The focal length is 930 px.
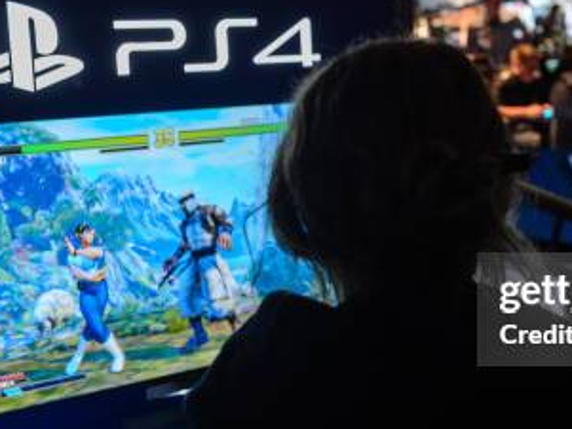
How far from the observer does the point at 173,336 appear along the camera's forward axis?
159 centimetres

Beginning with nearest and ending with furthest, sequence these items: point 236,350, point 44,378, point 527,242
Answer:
point 236,350, point 527,242, point 44,378

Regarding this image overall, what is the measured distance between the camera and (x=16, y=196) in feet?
4.64

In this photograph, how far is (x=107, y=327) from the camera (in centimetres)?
152

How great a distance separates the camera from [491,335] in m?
0.88

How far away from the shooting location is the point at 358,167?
0.88 meters

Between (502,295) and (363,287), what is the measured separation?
14 cm

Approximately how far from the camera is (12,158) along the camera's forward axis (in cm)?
142

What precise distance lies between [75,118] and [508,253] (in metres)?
0.77

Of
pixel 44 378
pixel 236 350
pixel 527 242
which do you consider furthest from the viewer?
pixel 44 378

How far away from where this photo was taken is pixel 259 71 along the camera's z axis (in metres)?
1.66

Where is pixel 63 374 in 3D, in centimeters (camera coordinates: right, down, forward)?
(-35, 25, 150)

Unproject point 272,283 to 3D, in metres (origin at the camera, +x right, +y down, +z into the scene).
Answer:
(-0.02, 0.13, 1.69)

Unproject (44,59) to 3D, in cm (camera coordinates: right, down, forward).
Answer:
(-37, -24, 146)

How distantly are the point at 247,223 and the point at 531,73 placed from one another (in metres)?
7.27

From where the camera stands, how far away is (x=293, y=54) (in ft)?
5.60

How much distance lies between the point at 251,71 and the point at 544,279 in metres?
0.73

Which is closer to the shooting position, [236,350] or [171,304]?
[236,350]

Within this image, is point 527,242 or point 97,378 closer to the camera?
point 527,242

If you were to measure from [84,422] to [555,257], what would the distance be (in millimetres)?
1118

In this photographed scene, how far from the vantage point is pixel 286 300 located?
0.85 metres

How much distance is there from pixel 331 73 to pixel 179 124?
68cm

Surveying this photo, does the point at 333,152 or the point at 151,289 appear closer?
the point at 333,152
